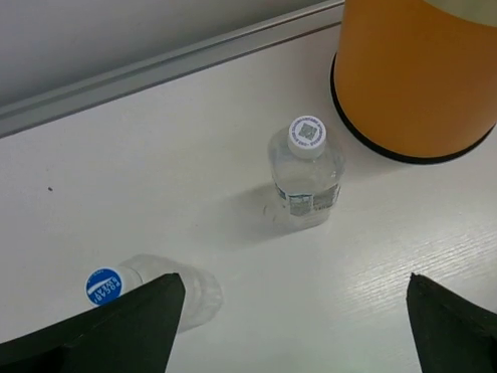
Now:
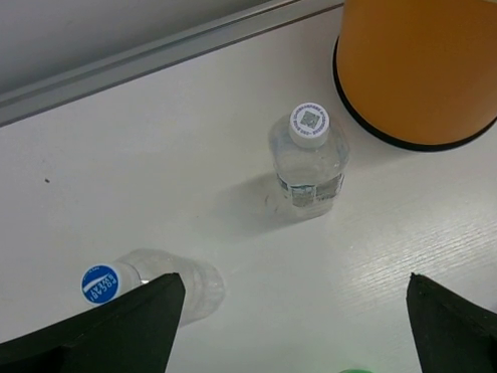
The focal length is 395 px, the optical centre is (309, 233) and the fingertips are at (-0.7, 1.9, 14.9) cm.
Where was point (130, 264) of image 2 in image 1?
[132, 268]
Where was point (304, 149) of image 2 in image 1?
[302, 159]
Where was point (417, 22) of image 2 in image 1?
[410, 41]
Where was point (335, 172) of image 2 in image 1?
[332, 182]
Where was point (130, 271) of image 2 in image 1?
[132, 275]
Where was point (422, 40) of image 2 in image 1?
[415, 58]
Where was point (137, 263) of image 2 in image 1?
[139, 268]
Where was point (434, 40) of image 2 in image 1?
[427, 58]
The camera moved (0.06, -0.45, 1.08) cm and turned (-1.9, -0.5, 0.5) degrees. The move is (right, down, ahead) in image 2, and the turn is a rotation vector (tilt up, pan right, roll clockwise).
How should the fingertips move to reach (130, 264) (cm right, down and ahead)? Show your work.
In image 1: (132, 268)
Lens distortion: small
Corrected for the turn = (132, 268) rotated by (1.9, 0.5, -0.5) degrees = (137, 256)
Parallax in y = 256 − 264 = -8 px, too small to triangulate
Depth ≈ 27.2 cm
Right of the camera = (x − centre x) × depth ÷ focal length = (130 − 309) × 27.2 ÷ 395 = -12.3 cm
Down from the camera = (y − centre y) × depth ÷ focal length = (264 − 233) × 27.2 ÷ 395 = 2.1 cm
Offset = (right, down, depth) − fingertips = (-12.3, 2.1, 27.2) − (-0.7, 1.9, 14.9) = (-11.6, 0.2, 12.3) cm
Between the fingers? no
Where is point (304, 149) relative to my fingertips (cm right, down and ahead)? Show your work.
In image 1: (302, 159)
Lens distortion: small
Corrected for the turn = (302, 159) rotated by (1.9, 0.5, -0.5) degrees = (305, 145)
Parallax in y = 145 − 149 = -4 px, too small to triangulate
Depth ≈ 30.7 cm
Right of the camera = (x − centre x) × depth ÷ focal length = (304 − 309) × 30.7 ÷ 395 = -0.4 cm
Down from the camera = (y − centre y) × depth ÷ focal length = (149 − 233) × 30.7 ÷ 395 = -6.5 cm
Offset = (right, down, depth) − fingertips = (-0.4, -6.5, 30.7) − (-0.7, 1.9, 14.9) = (0.3, -8.4, 15.8) cm
Between the fingers? no
